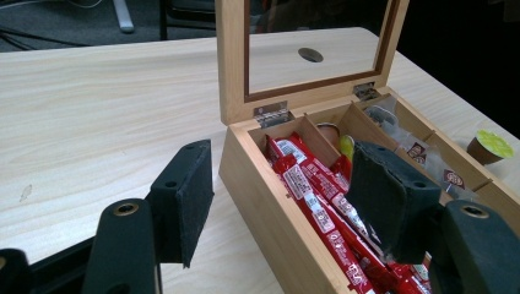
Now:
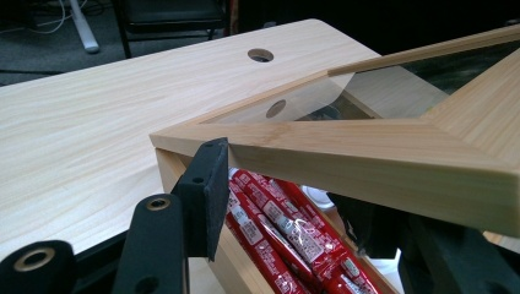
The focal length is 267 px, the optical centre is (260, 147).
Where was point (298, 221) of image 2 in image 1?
hidden
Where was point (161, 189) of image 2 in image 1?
[215, 168]
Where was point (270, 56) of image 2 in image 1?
[319, 58]
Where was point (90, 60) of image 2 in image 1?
[123, 39]
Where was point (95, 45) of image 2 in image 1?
[130, 26]
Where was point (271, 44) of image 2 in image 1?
[321, 46]
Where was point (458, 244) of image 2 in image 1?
on the gripper
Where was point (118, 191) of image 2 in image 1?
hidden
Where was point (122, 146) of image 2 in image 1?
[178, 121]
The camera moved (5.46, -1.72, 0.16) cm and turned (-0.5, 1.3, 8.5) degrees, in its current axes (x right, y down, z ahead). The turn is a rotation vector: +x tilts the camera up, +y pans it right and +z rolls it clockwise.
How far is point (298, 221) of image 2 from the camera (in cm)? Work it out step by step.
Same point in image 1: hidden, so can't triangulate
Depth ~ 19.5 cm
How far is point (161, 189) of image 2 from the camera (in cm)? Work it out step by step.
Same point in image 1: (215, 168)
Lens distortion: small
Without the rotation = (215, 168) rotated by (0.5, -1.3, -8.5) degrees = (212, 173)
Disparity in x = 212 - 161 = 51 px
Pixels from centre = 212 - 260 = -48 px
Depth = (focal length * move right - pixels from centre * move ahead) / disparity = (267 * 5.46 - (-48) * 0.16) / 51 = (1457.82 - (-7.68)) / 51 = 1465.5 / 51 = 28.7 cm
